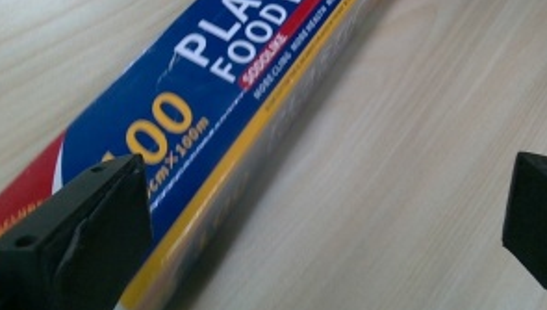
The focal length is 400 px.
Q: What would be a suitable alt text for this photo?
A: A long blue, red and yellow food wrap box lies on a light wood surface between two black gripper fingers.
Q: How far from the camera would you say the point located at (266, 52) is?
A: 16 centimetres
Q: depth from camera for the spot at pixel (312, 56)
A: 17 centimetres
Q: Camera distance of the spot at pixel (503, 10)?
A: 25 centimetres
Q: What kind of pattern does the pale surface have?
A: Faint wood grain
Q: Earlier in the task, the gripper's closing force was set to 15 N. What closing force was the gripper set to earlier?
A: The gripper's closing force was set to 15 N.
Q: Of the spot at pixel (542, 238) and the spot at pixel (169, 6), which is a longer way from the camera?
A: the spot at pixel (169, 6)
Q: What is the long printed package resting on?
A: A pale wooden surface
